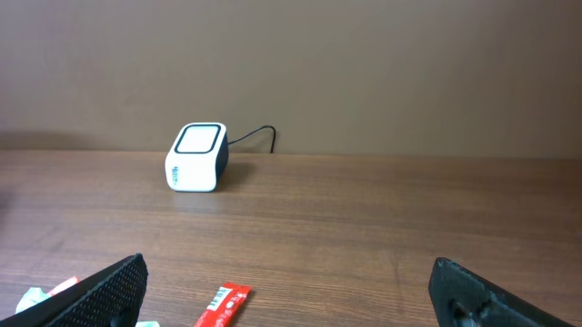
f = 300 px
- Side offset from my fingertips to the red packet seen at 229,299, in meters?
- Left: 0.060 meters.
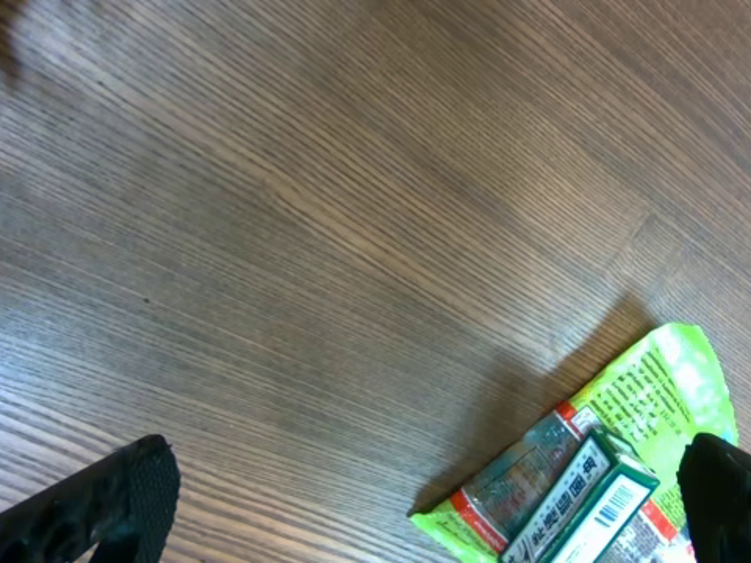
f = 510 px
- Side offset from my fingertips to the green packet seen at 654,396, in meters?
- Right: 0.119 meters.
